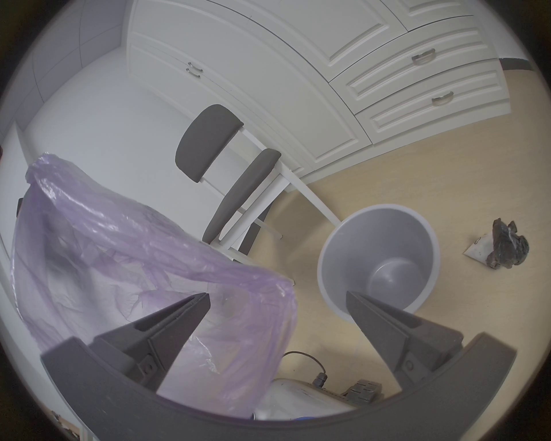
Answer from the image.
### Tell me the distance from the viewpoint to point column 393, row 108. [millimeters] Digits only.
424

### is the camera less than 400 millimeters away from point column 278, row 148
Nope

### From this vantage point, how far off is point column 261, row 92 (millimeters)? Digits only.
600

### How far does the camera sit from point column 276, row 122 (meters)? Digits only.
0.733

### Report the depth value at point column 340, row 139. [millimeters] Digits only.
681

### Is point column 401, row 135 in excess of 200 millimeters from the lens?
Yep

